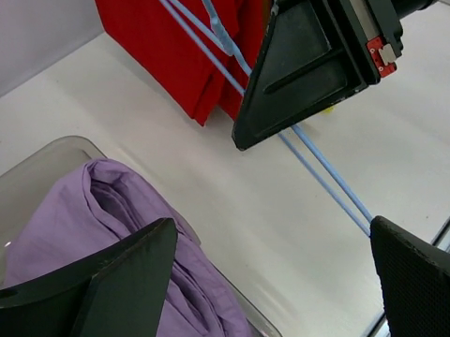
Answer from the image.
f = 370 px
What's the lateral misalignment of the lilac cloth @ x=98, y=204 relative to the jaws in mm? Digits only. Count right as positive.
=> -159
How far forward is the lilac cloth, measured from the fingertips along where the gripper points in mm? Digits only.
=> 118
